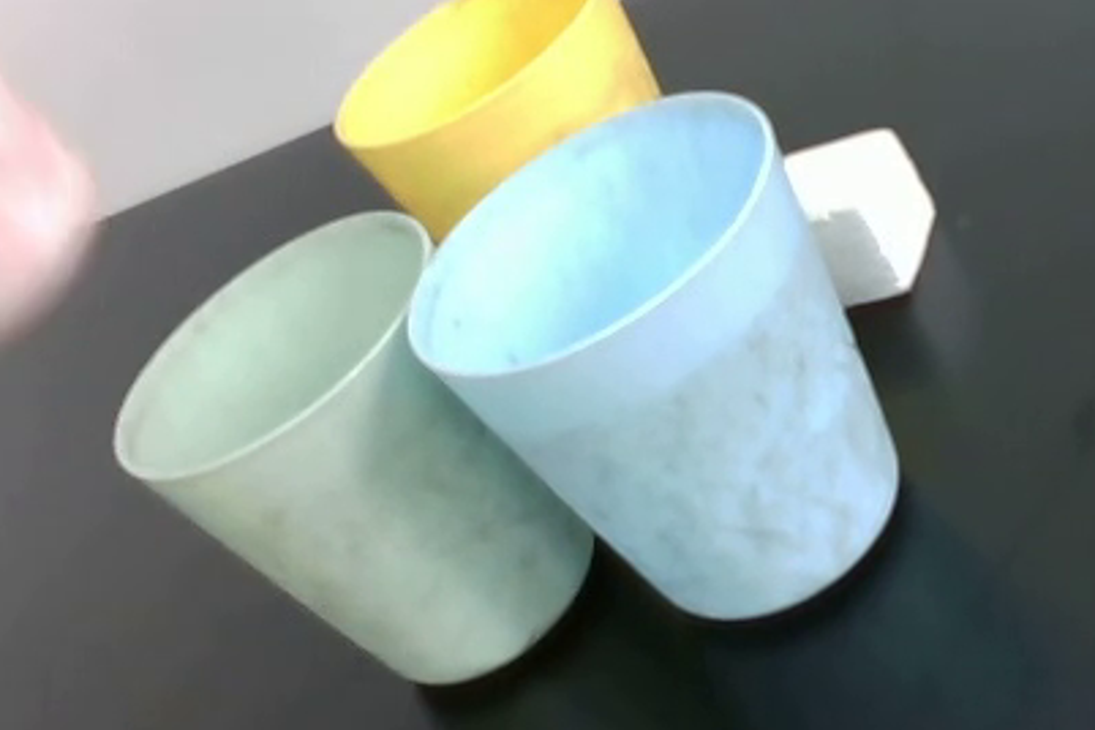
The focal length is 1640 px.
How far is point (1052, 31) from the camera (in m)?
0.416
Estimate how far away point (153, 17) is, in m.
0.658
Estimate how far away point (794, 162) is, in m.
0.375
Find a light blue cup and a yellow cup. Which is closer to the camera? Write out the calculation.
Light blue cup: pixel (701, 401), depth ≈ 27.2 cm
Yellow cup: pixel (532, 80), depth ≈ 37.4 cm
Compare the depths: 27.2 < 37.4
Closer: light blue cup
